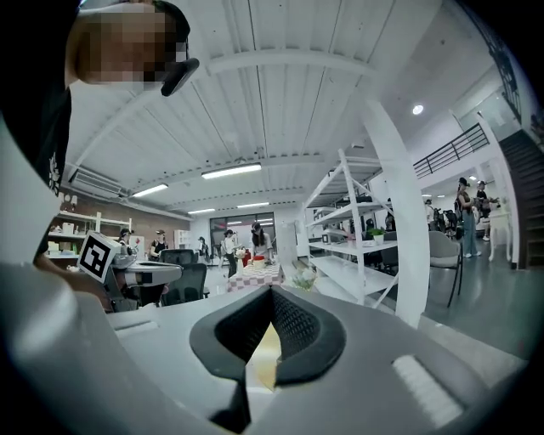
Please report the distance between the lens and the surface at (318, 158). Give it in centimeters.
254.9
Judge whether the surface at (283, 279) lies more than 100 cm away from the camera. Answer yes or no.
yes
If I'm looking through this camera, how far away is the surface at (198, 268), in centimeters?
107.1
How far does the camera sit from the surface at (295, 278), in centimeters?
68.5
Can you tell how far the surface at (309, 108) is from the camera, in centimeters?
143.1
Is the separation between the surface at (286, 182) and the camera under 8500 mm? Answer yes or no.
yes
